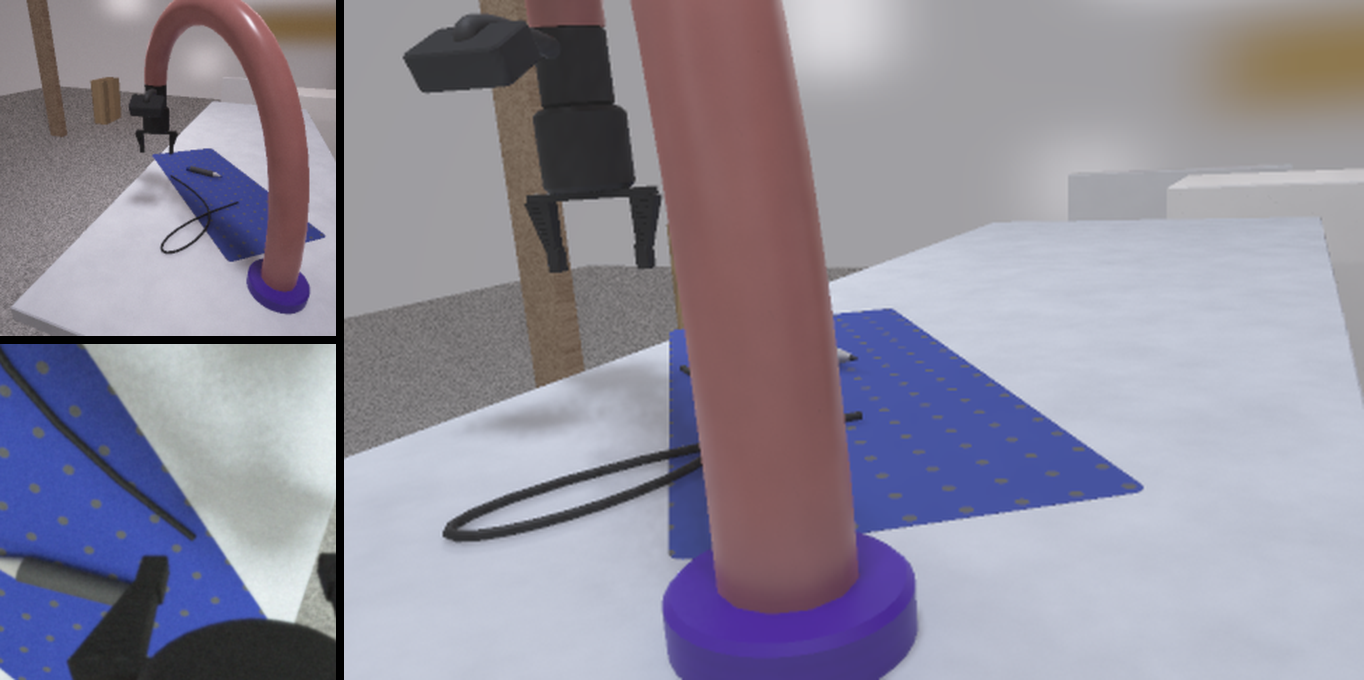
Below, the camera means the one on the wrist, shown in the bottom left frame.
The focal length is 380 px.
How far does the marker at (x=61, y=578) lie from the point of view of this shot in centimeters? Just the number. 28.0
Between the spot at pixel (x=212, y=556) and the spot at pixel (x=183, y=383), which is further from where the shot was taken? spot at pixel (x=212, y=556)
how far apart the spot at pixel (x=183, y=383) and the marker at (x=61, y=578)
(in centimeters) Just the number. 15.6
